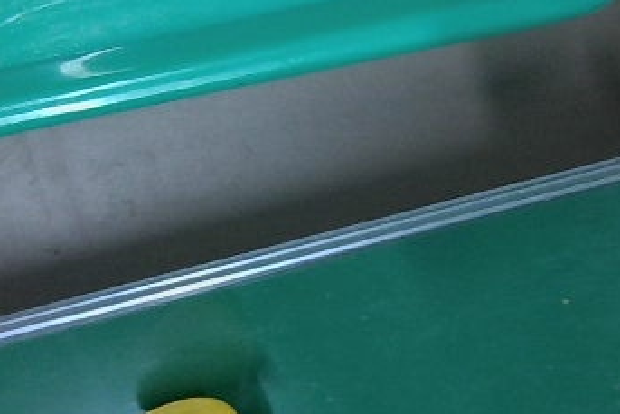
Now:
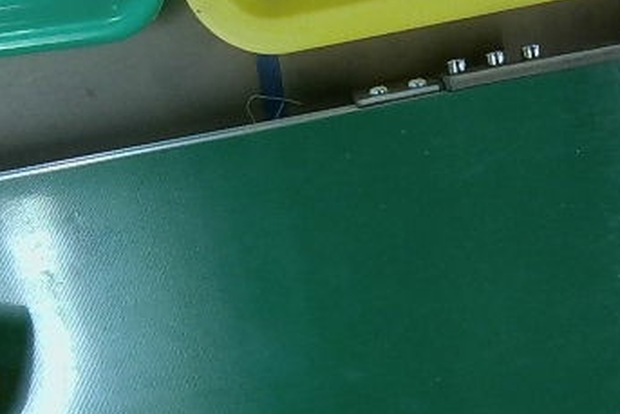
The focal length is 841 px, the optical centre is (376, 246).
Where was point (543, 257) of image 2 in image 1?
out of view
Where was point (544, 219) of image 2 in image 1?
out of view
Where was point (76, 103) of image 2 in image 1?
[489, 102]
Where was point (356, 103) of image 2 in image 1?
out of view
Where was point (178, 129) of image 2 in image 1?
[618, 127]
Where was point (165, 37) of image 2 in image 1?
[610, 6]
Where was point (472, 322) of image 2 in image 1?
out of view
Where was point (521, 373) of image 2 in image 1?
out of view
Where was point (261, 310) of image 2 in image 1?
out of view
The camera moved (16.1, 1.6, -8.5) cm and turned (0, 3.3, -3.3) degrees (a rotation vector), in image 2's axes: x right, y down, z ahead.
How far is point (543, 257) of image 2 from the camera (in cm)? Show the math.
Same point in image 1: out of view, so can't triangulate
Depth ~ 33.0 cm
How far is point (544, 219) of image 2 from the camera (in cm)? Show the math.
Same point in image 1: out of view, so can't triangulate
Depth ~ 32.7 cm
